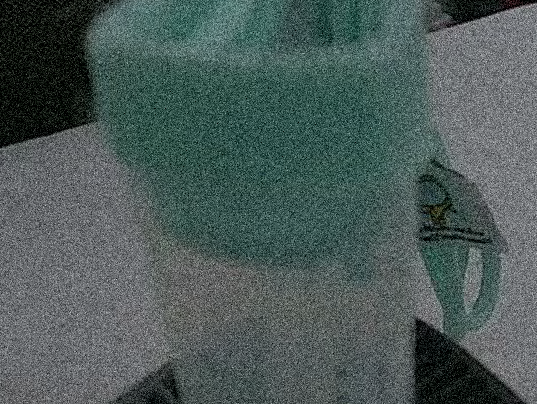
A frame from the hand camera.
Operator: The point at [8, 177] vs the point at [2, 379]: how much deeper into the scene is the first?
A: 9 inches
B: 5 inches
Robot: B
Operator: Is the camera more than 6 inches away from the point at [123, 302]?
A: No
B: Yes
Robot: B
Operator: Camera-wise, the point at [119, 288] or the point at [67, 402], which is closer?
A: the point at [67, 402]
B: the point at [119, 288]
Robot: A
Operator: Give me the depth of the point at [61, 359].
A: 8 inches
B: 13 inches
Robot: B
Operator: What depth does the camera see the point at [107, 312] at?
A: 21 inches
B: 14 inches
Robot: B
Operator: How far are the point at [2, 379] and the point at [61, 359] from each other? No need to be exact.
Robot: 1 inch
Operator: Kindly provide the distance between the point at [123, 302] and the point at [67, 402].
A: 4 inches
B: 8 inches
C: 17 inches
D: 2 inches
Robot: D
